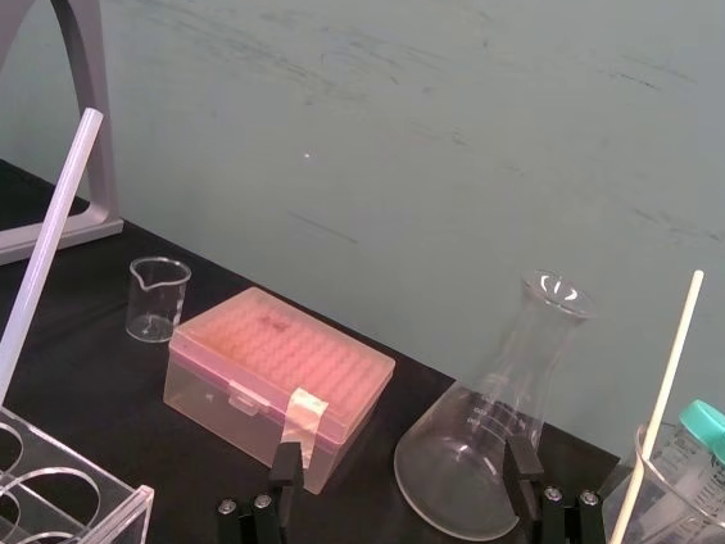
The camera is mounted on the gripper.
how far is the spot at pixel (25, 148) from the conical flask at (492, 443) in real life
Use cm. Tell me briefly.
Straight-line distance, the conical flask at (492, 443) to the spot at pixel (25, 148): 92.8cm.
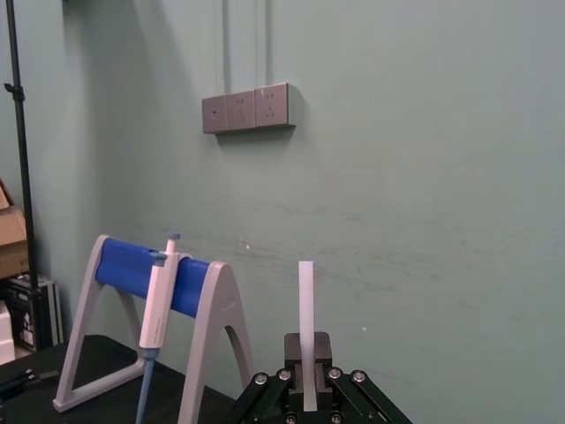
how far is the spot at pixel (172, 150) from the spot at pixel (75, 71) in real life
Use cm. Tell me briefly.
Straight-line distance, the spot at pixel (75, 71) to the spot at pixel (172, 150): 62.2cm.
